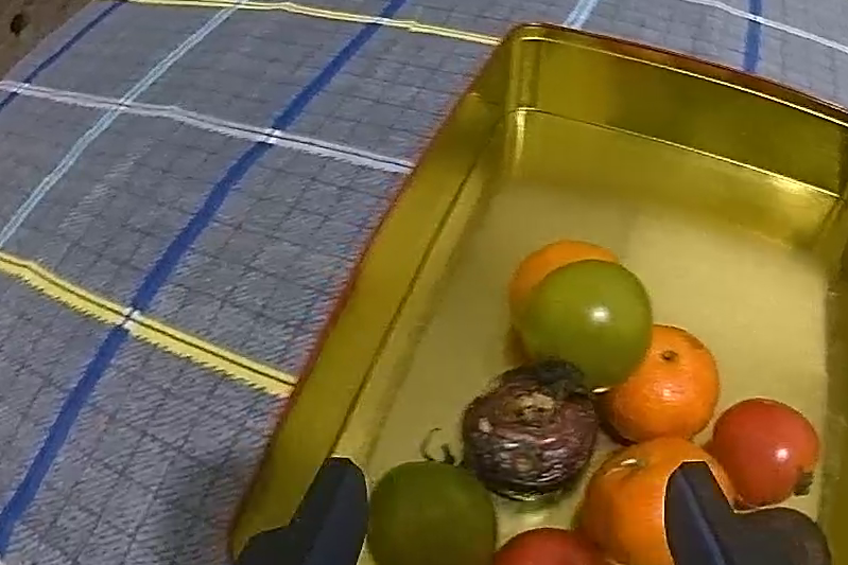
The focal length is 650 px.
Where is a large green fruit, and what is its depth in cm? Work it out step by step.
Pixel: (589, 314)
Endpoints: (539, 282), (640, 360)
Apparent size = √((640 - 539)² + (360 - 282)²) = 128 px
Real size ≈ 3.4 cm
Distance = focal length · real size / apparent size = 650 · 3.4 / 128 = 17.3 cm
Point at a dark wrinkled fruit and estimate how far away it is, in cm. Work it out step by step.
Pixel: (530, 434)
Endpoints: (464, 452), (596, 412)
Apparent size = √((596 - 464)² + (452 - 412)²) = 138 px
Real size ≈ 3.9 cm
Distance = focal length · real size / apparent size = 650 · 3.9 / 138 = 18.4 cm
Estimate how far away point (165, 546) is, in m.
0.172
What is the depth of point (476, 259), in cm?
24.1
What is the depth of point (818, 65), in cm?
34.7
